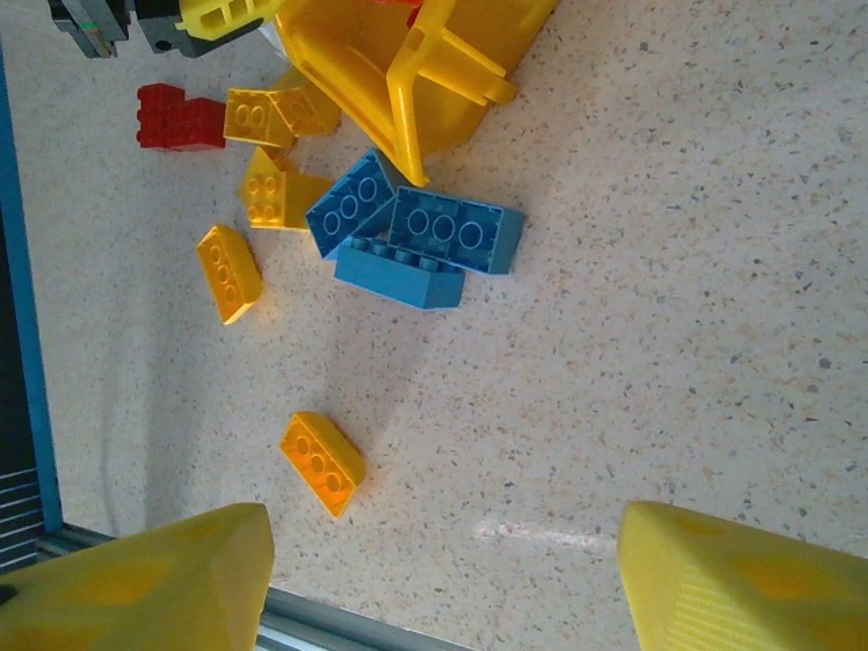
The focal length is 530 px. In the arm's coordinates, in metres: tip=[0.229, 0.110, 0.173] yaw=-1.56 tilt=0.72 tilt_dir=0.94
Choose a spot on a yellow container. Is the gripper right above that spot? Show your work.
Yellow container: at (421, 84)
Spot straight below the gripper: (664, 392)
Error right in the image ≈ -0.079 m
Error up in the image ≈ 0.128 m
Image right, in the arm's axes = (cos(yaw), sin(yaw)) = (cos(-1.56), sin(-1.56)) = (0.011, -1.000)
Image up, in the arm's axes = (-sin(yaw), cos(yaw)) = (1.000, 0.011)
Move = error right * image right + error up * image up = -0.079 * (0.011, -1.000) + 0.128 * (1.000, 0.011) = (0.127, 0.080) m
Goal = tip + move = (0.229, 0.110) + (0.127, 0.080) = (0.356, 0.190) m
Length of the move = sqrt(0.127^2 + 0.080^2) = 0.150 m
Lined up (within 0.02 m)? 0.150 >= 0.02, so no
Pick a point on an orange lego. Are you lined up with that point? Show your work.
Orange lego: at (233, 277)
Spot straight below the gripper: (664, 392)
Error right in the image ≈ -0.274 m
Error up in the image ≈ 0.059 m
Image right, in the arm's axes = (cos(yaw), sin(yaw)) = (cos(-1.56), sin(-1.56)) = (0.011, -1.000)
Image up, in the arm's axes = (-sin(yaw), cos(yaw)) = (1.000, 0.011)
Move = error right * image right + error up * image up = -0.274 * (0.011, -1.000) + 0.059 * (1.000, 0.011) = (0.056, 0.275) m
Goal = tip + move = (0.229, 0.110) + (0.056, 0.275) = (0.285, 0.385) m
Length of the move = sqrt(0.056^2 + 0.275^2) = 0.281 m
Lined up (within 0.02 m)? 0.281 >= 0.02, so no
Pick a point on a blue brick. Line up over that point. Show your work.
Blue brick: at (423, 284)
Spot straight below the gripper: (664, 392)
Error right in the image ≈ -0.102 m
Error up in the image ≈ 0.049 m
Image right, in the arm's axes = (cos(yaw), sin(yaw)) = (cos(-1.56), sin(-1.56)) = (0.011, -1.000)
Image up, in the arm's axes = (-sin(yaw), cos(yaw)) = (1.000, 0.011)
Move = error right * image right + error up * image up = -0.102 * (0.011, -1.000) + 0.049 * (1.000, 0.011) = (0.048, 0.103) m
Goal = tip + move = (0.229, 0.110) + (0.048, 0.103) = (0.277, 0.213) m
Length of the move = sqrt(0.048^2 + 0.103^2) = 0.114 m
Lined up to begin with (within 0.02 m)? 0.114 >= 0.02, so no
